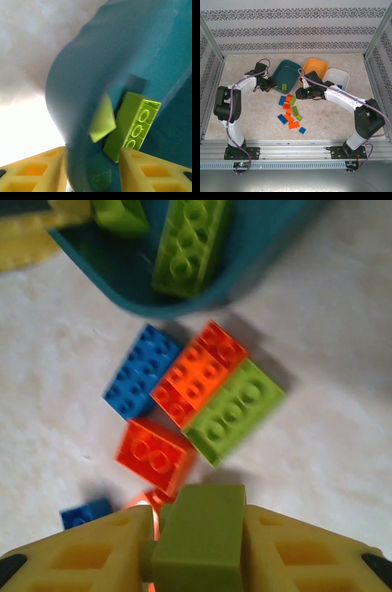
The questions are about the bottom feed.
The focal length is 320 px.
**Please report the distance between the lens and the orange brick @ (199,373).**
Roughly 0.197 meters from the viewpoint.

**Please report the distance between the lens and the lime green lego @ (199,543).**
Roughly 0.072 meters from the viewpoint.

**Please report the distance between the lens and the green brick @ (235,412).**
Roughly 0.197 meters from the viewpoint.

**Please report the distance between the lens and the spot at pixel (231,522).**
Roughly 0.077 meters from the viewpoint.

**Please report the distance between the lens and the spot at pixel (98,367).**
Roughly 0.260 meters from the viewpoint.

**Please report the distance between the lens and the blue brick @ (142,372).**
Roughly 0.213 meters from the viewpoint.

